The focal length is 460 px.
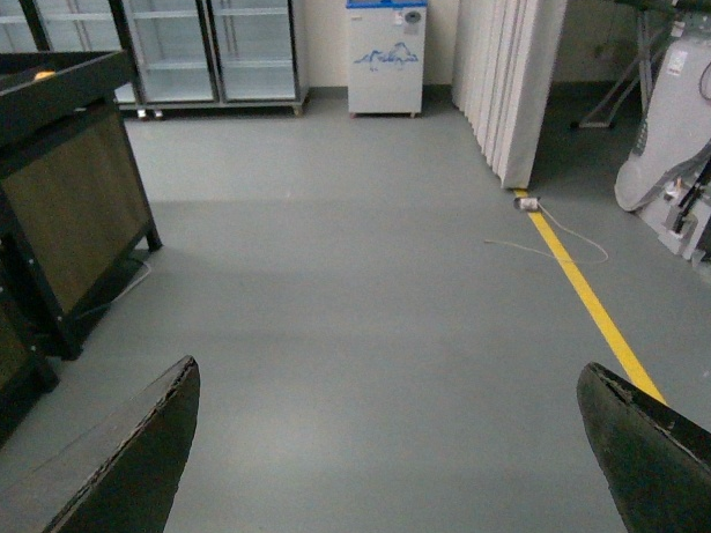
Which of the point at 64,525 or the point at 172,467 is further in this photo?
the point at 172,467

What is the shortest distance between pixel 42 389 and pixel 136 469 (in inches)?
50.94

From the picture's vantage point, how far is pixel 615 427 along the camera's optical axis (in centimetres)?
8.6

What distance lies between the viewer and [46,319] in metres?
1.14

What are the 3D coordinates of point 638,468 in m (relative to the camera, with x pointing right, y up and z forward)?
(0.050, -0.036, 0.081)

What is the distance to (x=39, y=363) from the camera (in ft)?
3.63

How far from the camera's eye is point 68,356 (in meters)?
1.21

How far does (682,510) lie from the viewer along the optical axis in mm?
73

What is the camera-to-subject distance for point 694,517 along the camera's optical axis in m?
0.07

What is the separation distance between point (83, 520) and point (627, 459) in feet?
0.30

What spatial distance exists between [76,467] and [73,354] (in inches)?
53.76

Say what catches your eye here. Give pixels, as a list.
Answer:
- grey floor (362,279)

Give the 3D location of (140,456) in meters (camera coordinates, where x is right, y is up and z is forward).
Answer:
(-0.036, -0.031, 0.075)

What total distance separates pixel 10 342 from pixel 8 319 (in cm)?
5.5

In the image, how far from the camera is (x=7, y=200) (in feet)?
3.29

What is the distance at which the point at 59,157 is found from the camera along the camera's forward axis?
1.18 m
